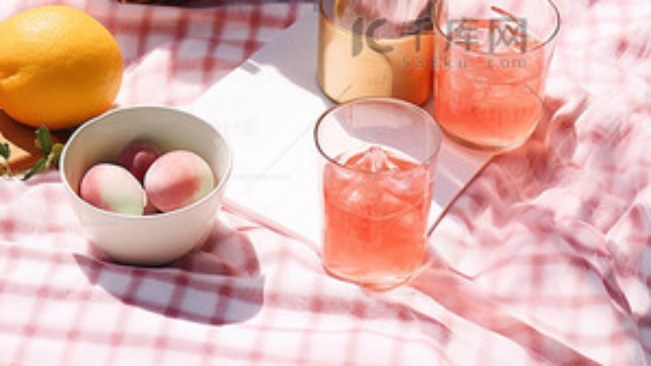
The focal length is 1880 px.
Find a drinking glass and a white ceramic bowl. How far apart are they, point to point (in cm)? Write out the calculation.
Drinking glass: pixel (377, 188), depth ~ 118.3 cm
White ceramic bowl: pixel (155, 225), depth ~ 119.2 cm
Gap in the image plane ~ 14.3 cm
Depth gap = 119.2 - 118.3 = 0.9 cm
Straight-line distance = sqrt(gap in the image plane**2 + depth gap**2) = sqrt(14.3**2 + 0.9**2) = 14.3 cm
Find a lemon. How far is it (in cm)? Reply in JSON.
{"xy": [53, 66], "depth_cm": 128.2}
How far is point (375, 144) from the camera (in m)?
1.24
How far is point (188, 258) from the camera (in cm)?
124.0
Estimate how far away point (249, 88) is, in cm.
136.8
